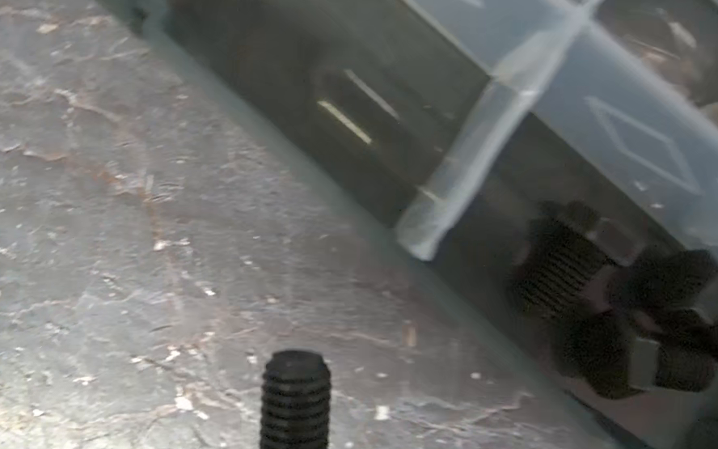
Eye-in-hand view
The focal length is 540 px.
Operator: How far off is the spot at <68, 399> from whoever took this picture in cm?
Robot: 17.0 centimeters
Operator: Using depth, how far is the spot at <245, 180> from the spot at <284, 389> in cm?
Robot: 10.7 centimeters
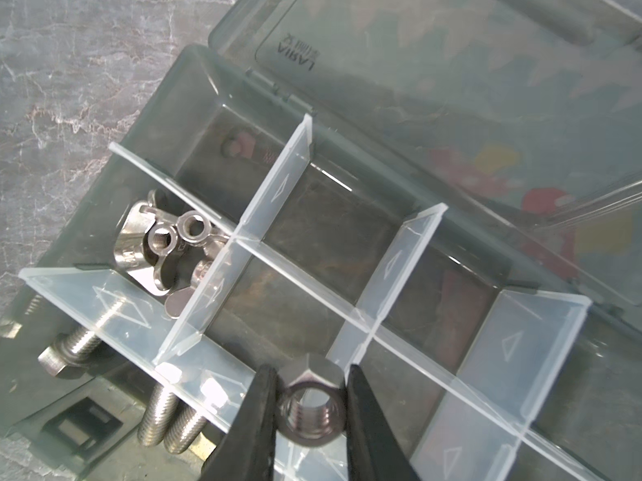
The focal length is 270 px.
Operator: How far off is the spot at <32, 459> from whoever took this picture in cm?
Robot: 16.9 centimeters
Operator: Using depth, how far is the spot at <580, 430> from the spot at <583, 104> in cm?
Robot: 19.5 centimeters
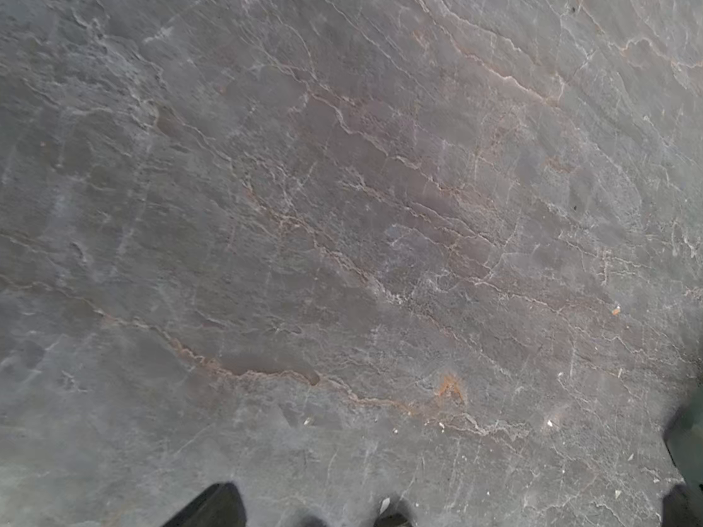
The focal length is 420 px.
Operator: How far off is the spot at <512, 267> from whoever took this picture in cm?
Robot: 23.2 centimeters
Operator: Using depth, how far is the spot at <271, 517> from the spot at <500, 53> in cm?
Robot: 25.4 centimeters
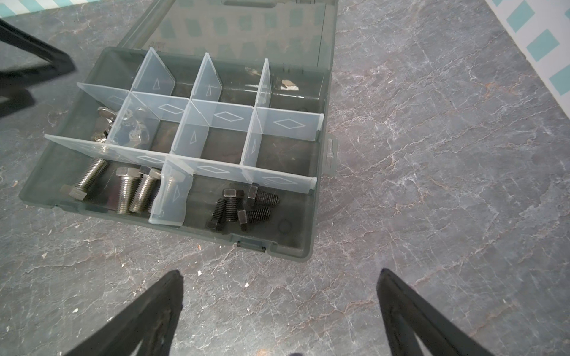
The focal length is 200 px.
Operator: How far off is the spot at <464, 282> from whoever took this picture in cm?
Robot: 19.8 centimeters
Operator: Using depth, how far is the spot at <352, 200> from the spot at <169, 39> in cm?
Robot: 36.1 centimeters
